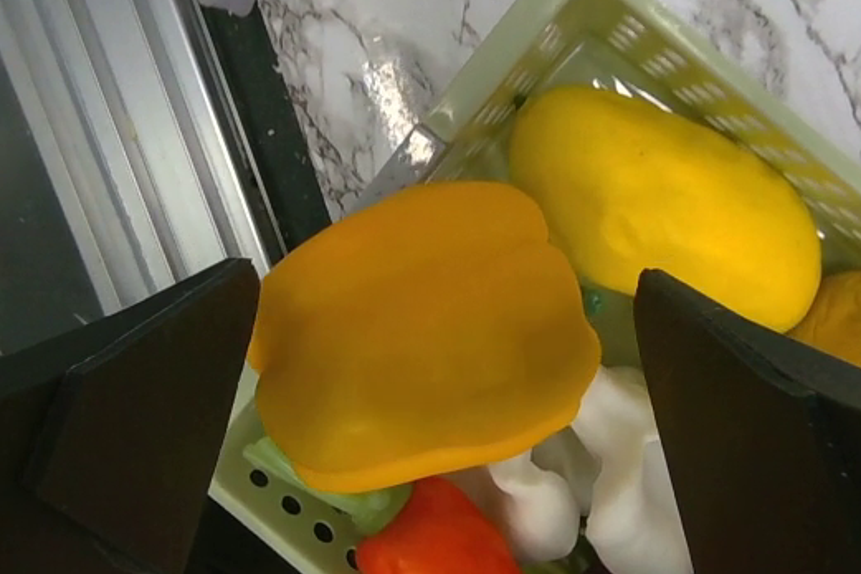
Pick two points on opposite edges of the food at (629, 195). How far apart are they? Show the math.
Actual size ≈ 10.6 cm
Edges: (510, 165), (819, 243)
Size in pixels = √((819 - 510)² + (243 - 165)²) = 319 px
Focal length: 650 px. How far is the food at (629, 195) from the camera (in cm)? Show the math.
Depth = focal length · actual size / size in pixels = 650 · 10.6 / 319 = 21.6 cm
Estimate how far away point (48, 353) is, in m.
0.090
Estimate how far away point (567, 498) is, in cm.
22.1
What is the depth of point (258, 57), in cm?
29.2
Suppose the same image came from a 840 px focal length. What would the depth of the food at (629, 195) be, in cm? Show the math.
Depth = focal length · actual size / size in pixels = 840 · 10.6 / 319 = 27.9 cm
